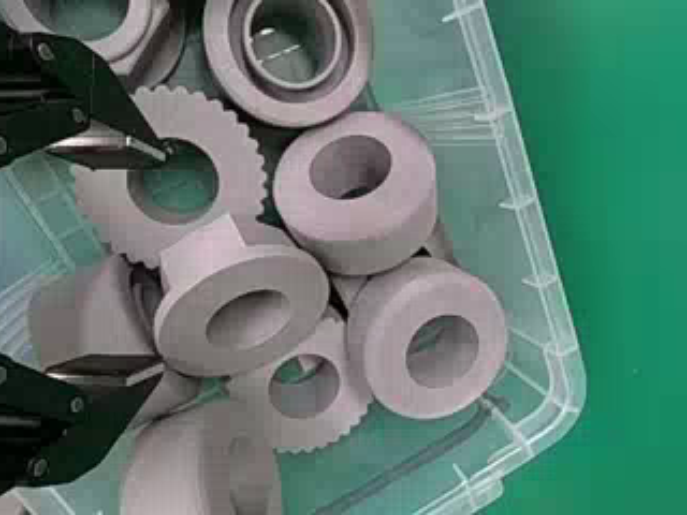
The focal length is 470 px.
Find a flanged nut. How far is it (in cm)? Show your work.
Pixel: (245, 284)
Edge pixels: (157, 334), (309, 258)
Size in the image = √((309 − 157)² + (334 − 258)²) = 170 px
Real size ≈ 8.6 cm
Distance = focal length × real size / size in the image = 470 × 8.6 / 170 = 23.8 cm
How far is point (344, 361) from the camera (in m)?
0.32
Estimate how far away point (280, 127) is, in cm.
30.4
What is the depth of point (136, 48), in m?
0.24
